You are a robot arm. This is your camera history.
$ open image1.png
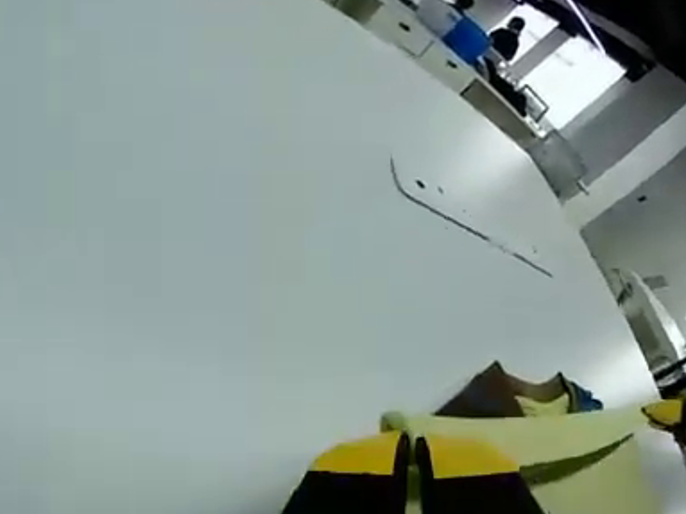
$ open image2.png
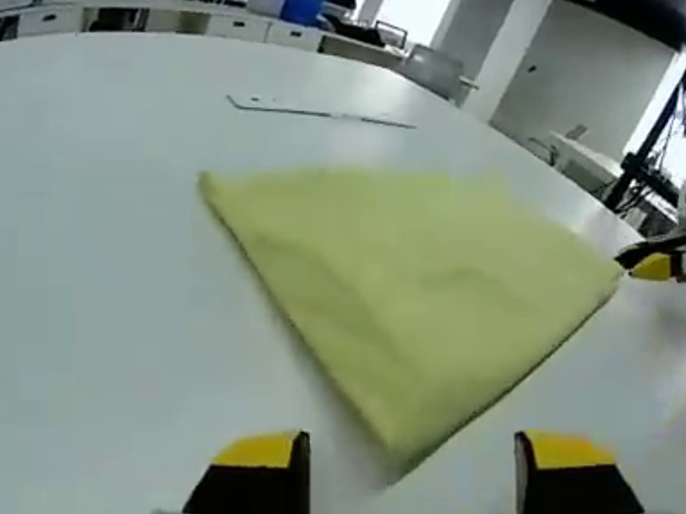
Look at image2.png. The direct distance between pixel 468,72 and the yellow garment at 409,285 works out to 448cm.
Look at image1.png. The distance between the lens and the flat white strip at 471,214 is 38cm.
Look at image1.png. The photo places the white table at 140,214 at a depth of 15cm.
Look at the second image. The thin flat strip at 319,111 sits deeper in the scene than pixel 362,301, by 26cm.
